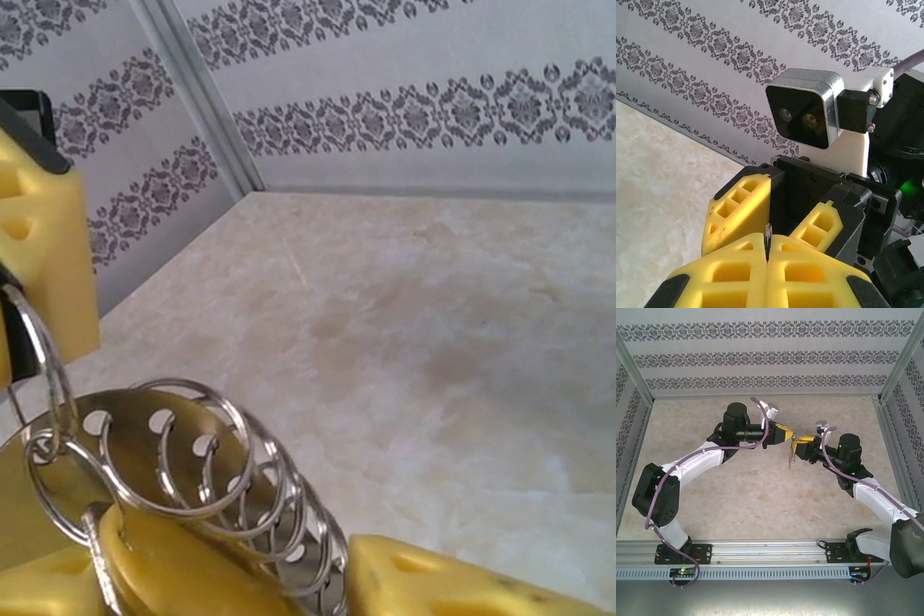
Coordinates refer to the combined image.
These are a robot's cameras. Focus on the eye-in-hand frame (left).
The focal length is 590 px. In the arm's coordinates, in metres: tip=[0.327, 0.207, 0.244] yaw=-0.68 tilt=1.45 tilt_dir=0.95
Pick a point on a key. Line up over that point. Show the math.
Key: at (194, 575)
Going straight down, the gripper lands at: (243, 564)
Offset right in the image: about -0.004 m
Offset up in the image: about -0.006 m
Image right, in the arm's axes = (cos(yaw), sin(yaw)) = (cos(-0.68), sin(-0.68)) = (0.778, -0.629)
Image up, in the arm's axes = (-sin(yaw), cos(yaw)) = (0.629, 0.778)
Move = offset right * image right + offset up * image up = -0.004 * (0.778, -0.629) + (-0.006) * (0.629, 0.778) = (-0.007, -0.002) m
New position = tip + move = (0.327, 0.207) + (-0.007, -0.002) = (0.320, 0.205) m
Distance to move = sqrt((-0.007)^2 + (-0.002)^2) = 0.007 m
Lined up to begin with (within 0.02 m)? 0.007 < 0.02, so yes
